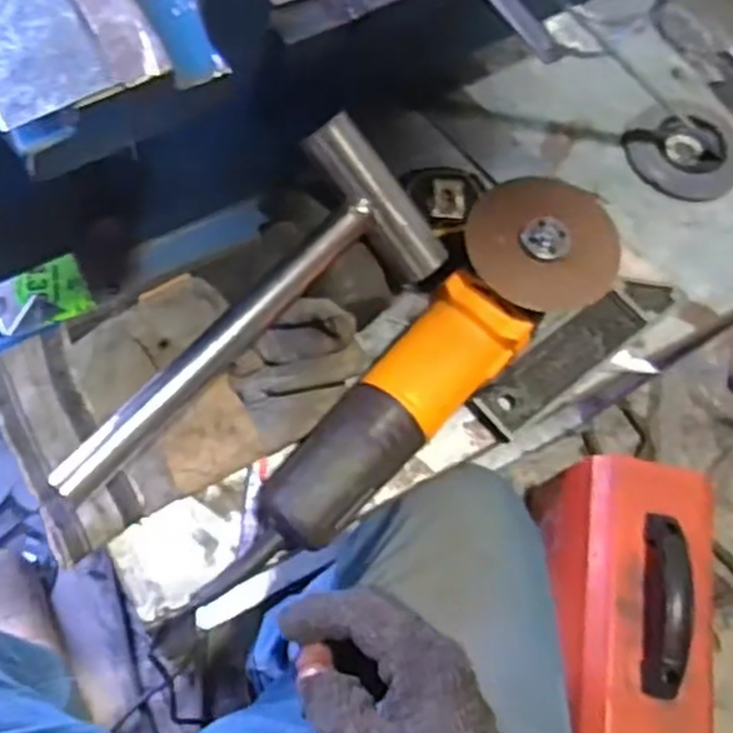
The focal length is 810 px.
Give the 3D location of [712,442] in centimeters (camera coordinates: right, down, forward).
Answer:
(46.3, 10.4, 123.8)

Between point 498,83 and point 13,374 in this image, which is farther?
point 498,83

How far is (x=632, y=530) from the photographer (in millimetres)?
948

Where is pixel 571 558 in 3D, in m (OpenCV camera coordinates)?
(0.219, 0.215, 0.974)

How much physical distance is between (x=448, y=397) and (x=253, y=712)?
24.7 centimetres

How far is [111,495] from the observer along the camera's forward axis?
506 millimetres

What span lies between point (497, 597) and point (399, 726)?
22.0cm

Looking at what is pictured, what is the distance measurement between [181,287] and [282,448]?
0.126 m

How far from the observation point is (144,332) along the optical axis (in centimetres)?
52.6

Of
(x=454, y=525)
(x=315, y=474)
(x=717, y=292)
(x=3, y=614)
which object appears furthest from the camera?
(x=3, y=614)

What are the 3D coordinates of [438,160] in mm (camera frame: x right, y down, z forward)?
(54, -171, 691)

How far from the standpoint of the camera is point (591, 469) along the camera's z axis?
99.3 cm

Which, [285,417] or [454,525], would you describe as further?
[454,525]

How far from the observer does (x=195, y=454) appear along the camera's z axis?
52.9cm

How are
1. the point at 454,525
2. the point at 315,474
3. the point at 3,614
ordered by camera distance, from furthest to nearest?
the point at 3,614
the point at 454,525
the point at 315,474

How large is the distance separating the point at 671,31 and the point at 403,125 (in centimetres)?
101.8

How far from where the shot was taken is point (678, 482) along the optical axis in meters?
0.947

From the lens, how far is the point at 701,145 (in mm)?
706

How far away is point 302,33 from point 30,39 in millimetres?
168

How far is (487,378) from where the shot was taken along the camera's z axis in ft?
1.826

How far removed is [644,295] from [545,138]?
15.0cm

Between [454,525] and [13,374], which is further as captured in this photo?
[454,525]

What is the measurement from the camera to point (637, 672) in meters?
0.890
